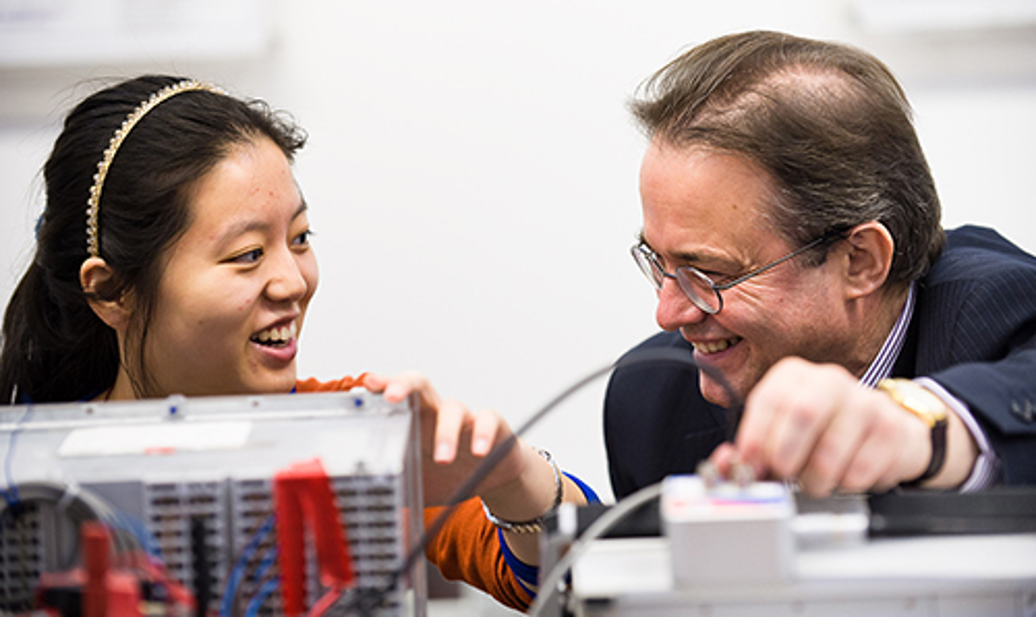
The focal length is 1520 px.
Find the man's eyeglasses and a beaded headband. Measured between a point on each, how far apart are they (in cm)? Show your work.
Man's eyeglasses: at (699, 278), depth ≈ 104.9 cm
Beaded headband: at (119, 141), depth ≈ 105.9 cm
Offset across the image ≈ 41.3 cm
Depth offset = 105.9 − 104.9 = 1.0 cm
Distance = √(offset across the image² + depth offset²) = √(41.3² + 1.0²) = 41.3 cm
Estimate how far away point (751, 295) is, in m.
1.05
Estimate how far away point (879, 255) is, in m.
1.06
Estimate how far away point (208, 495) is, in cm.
67.5
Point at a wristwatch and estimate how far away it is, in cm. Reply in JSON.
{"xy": [927, 415], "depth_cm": 78.5}
